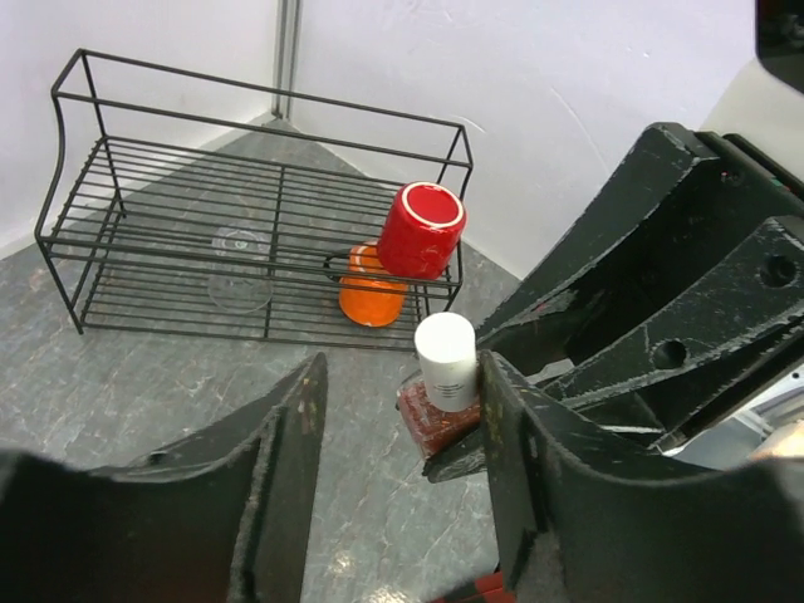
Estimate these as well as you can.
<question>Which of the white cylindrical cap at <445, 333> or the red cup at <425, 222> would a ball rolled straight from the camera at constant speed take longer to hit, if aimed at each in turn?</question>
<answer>the red cup</answer>
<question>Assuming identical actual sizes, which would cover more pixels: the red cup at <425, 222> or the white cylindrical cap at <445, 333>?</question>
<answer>the white cylindrical cap</answer>
